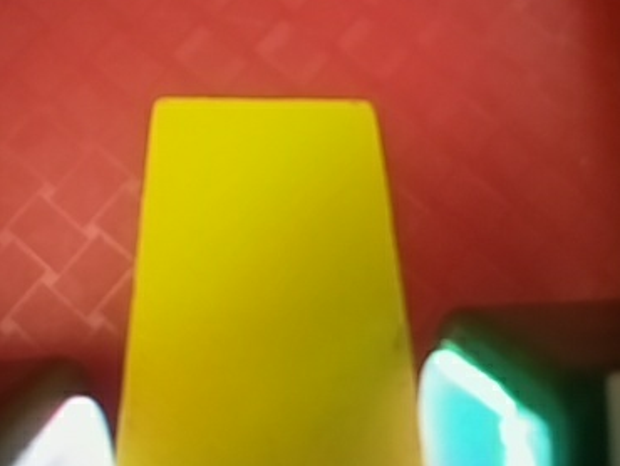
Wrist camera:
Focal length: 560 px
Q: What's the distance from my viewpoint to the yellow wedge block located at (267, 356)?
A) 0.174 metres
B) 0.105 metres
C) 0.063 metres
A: C) 0.063 metres
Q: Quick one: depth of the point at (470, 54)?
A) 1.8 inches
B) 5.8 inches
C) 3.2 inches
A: C) 3.2 inches
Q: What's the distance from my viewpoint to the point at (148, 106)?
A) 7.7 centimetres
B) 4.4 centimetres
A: A) 7.7 centimetres
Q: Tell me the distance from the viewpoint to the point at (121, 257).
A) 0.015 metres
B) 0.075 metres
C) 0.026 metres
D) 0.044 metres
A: B) 0.075 metres
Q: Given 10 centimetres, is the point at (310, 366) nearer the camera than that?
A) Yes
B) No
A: A) Yes
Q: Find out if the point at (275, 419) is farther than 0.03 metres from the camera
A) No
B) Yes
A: B) Yes
